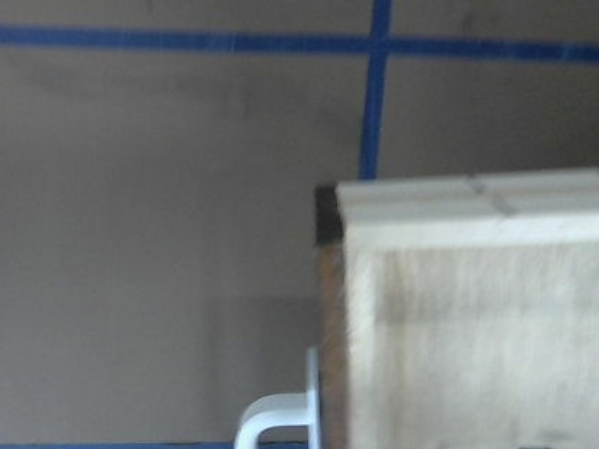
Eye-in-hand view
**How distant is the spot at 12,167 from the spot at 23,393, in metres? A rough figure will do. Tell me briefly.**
~0.14 m

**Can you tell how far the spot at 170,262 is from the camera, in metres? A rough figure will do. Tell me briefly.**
Depth: 0.38 m.

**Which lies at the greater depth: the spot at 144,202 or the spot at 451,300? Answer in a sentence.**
The spot at 144,202, it's more distant.

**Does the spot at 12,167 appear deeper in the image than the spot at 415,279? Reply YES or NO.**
YES

